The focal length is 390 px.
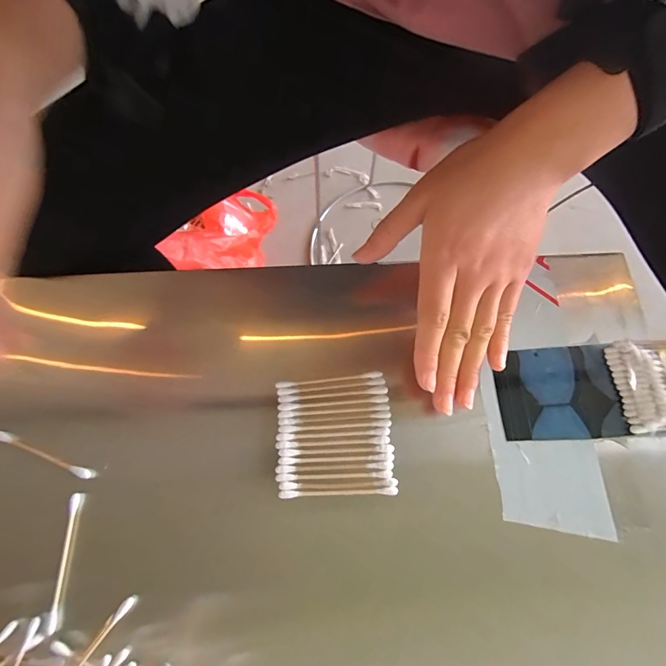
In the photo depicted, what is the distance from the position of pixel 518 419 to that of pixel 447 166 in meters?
0.169

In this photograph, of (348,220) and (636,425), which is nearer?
(636,425)

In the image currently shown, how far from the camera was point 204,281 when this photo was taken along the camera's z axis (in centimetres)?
30.6

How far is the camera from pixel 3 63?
162 millimetres

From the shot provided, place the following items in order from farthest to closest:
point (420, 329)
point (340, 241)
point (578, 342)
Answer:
point (340, 241) → point (578, 342) → point (420, 329)

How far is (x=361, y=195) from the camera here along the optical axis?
35.45 inches

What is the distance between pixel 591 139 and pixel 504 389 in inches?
6.14

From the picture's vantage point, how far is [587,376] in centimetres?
27.2

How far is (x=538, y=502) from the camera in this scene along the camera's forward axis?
242 mm

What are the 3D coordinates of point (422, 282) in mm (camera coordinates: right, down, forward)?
(55, -31, 240)

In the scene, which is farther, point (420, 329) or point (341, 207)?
point (341, 207)

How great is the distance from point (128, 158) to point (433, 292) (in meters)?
0.231

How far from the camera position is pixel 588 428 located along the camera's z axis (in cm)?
25.9

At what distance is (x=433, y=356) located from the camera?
243 mm

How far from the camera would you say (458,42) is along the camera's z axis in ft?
0.901

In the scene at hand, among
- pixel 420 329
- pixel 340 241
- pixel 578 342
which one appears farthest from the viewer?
pixel 340 241

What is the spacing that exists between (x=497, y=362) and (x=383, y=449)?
0.092m

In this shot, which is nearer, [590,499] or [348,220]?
[590,499]

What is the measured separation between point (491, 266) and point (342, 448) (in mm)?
146

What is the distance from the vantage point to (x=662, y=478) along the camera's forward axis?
252 mm

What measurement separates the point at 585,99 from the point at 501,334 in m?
0.135

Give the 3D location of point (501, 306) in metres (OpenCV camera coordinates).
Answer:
(0.108, -0.017, 0.252)

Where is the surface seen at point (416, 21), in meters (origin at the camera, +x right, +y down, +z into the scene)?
(0.058, -0.216, 0.273)
